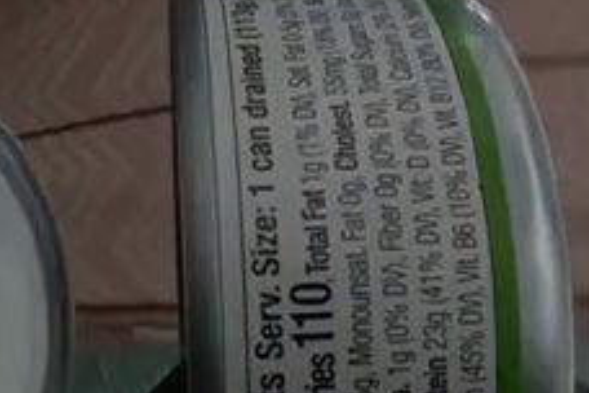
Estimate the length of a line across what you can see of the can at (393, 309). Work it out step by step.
Physical span: about 3.6 cm
Endpoints: (184, 322), (568, 299)
Span in pixels = sqrt((568 - 184)^2 + (322 - 299)^2) = 385 px
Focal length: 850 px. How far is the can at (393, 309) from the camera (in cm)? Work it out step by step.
Distance = focal length * physical span / span in pixels = 850 * 3.6 / 385 = 7.9 cm
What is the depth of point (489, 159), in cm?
8.0
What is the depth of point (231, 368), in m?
0.07
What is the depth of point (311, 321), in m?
0.07
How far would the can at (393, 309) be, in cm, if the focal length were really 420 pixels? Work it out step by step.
Distance = focal length * physical span / span in pixels = 420 * 3.6 / 385 = 3.9 cm
